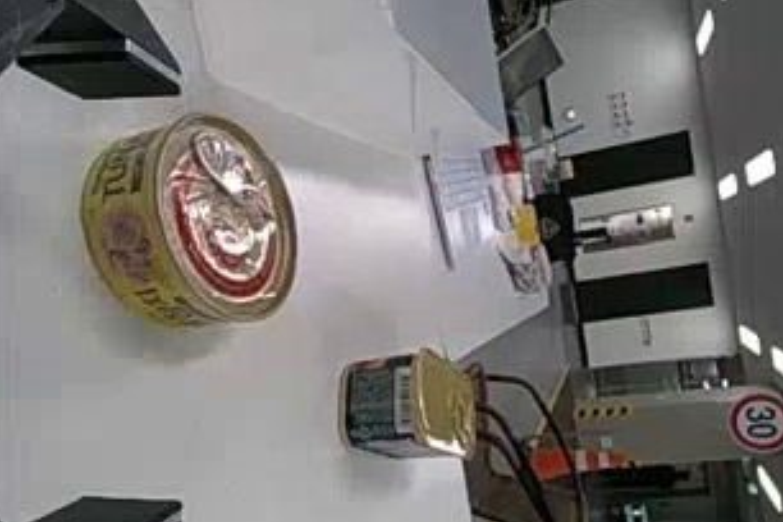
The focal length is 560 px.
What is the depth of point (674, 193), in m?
7.15
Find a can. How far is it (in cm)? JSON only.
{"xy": [190, 226], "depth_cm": 18.3}
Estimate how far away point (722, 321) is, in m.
6.96
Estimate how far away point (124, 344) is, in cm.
18.5
